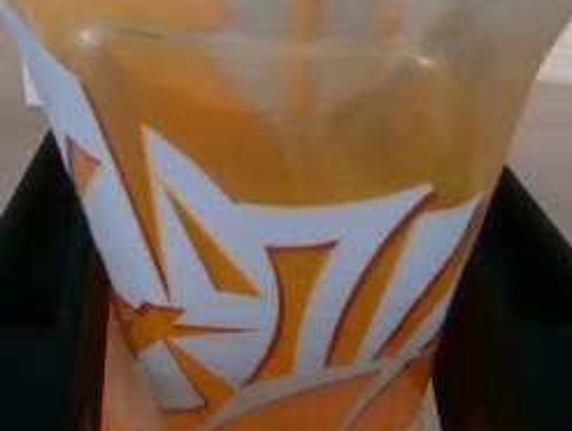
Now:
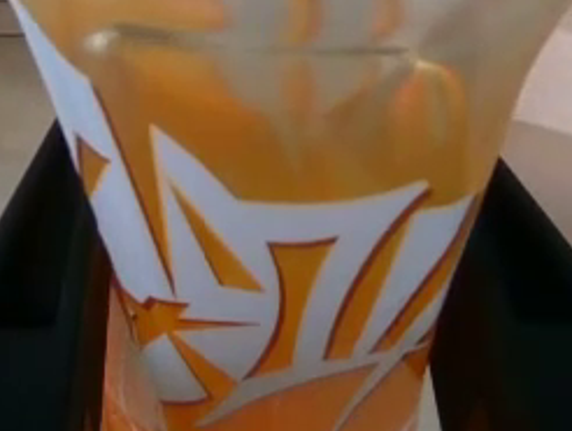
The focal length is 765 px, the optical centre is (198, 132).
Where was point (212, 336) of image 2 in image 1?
moved
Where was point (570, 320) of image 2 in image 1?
on the gripper
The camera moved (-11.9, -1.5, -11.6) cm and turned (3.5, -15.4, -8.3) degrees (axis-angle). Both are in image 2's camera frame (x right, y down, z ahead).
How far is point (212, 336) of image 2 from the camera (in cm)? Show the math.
Same point in image 1: it moved, so can't triangulate
Estimated depth: about 8.5 cm
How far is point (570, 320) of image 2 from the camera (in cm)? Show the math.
Same point in image 1: it moves with the camera, so can't triangulate
Estimated depth: about 7.9 cm
